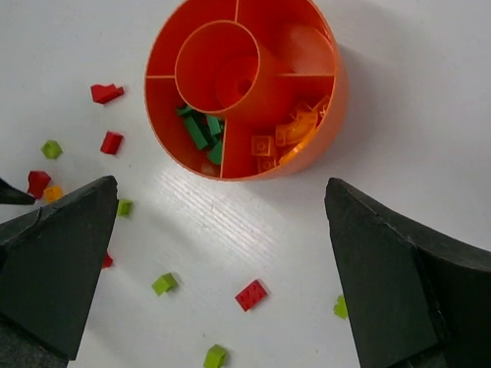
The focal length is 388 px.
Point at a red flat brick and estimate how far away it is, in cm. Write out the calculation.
Location: (251, 295)
Edges: (239, 305), (263, 286)
Size in pixels = √((263 − 239)² + (305 − 286)²) = 31 px
Physical size ≈ 2.8 cm
Depth = focal length × physical size ÷ size in pixels = 388 × 2.8 ÷ 31 = 35.0 cm
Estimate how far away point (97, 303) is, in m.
0.414
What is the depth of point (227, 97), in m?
0.312
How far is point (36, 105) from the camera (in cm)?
48.5
